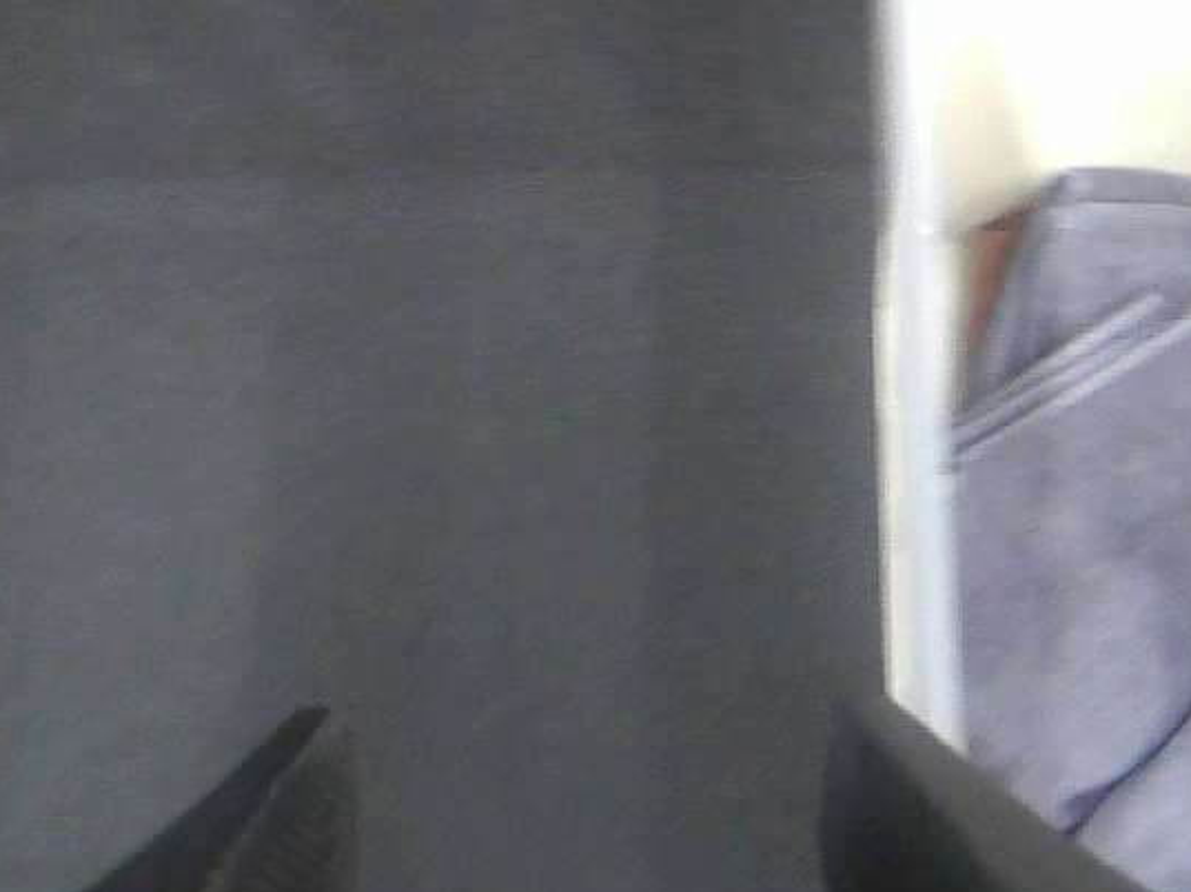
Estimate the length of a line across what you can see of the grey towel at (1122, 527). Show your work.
Physical span ≈ 16.3 cm
Endpoints: (1122, 309), (1122, 777)
Apparent span = 777 - 309 = 468 px
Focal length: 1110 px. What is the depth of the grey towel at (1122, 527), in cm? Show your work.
Depth = focal length · physical span / apparent span = 1110 · 16.3 / 468 = 38.7 cm
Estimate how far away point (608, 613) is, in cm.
42.8
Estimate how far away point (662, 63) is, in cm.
46.2
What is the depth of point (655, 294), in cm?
44.6
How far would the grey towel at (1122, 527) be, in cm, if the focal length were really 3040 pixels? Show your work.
Depth = focal length · physical span / apparent span = 3040 · 16.3 / 468 = 105.9 cm
